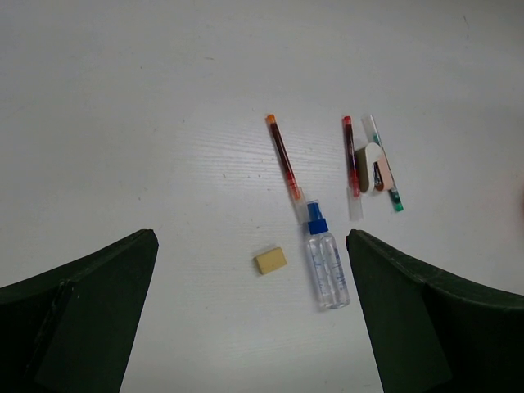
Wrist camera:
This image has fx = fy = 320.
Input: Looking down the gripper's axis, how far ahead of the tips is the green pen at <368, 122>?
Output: The green pen at <368, 122>: 290 mm.
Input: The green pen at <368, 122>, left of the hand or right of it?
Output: Should be right.
